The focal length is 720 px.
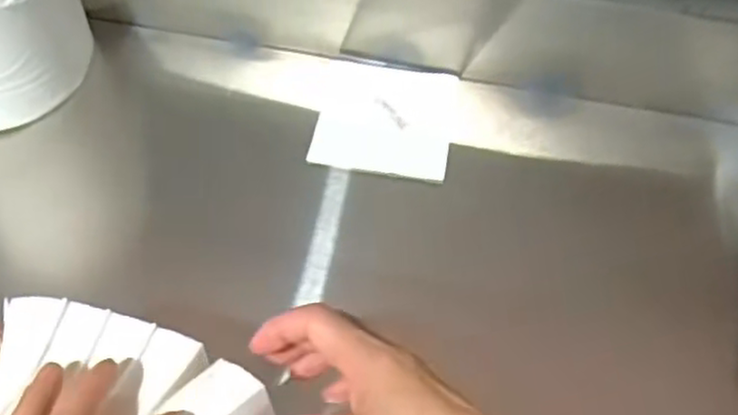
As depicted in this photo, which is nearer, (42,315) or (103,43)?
(42,315)

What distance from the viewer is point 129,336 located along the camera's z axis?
37.3 cm

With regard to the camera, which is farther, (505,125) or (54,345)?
(505,125)

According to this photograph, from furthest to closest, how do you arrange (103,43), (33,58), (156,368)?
(103,43)
(33,58)
(156,368)

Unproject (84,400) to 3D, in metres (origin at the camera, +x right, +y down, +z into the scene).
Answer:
(-0.125, 0.085, 0.318)

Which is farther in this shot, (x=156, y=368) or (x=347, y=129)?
(x=347, y=129)

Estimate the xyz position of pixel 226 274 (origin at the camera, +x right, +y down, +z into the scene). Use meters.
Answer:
(-0.138, 0.064, 0.697)

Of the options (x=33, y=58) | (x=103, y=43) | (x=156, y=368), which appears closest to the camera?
(x=156, y=368)

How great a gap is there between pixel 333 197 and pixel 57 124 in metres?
0.255

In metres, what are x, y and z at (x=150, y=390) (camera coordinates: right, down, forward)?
(-0.108, 0.091, 0.357)

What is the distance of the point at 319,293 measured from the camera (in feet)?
2.225

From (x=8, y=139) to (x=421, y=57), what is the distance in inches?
14.49

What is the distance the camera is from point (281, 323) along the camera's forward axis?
37.4 cm

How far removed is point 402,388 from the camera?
0.339 metres

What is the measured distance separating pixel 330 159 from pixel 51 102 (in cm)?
25.7

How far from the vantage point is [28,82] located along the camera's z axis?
601 millimetres

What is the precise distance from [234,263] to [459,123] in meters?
0.256

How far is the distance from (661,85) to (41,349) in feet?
1.751

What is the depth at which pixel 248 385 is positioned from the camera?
36.0 cm

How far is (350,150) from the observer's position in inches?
23.43

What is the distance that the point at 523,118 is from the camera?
2.072 feet

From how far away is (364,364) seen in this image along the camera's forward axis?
0.347 m

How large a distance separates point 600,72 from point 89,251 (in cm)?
49.2
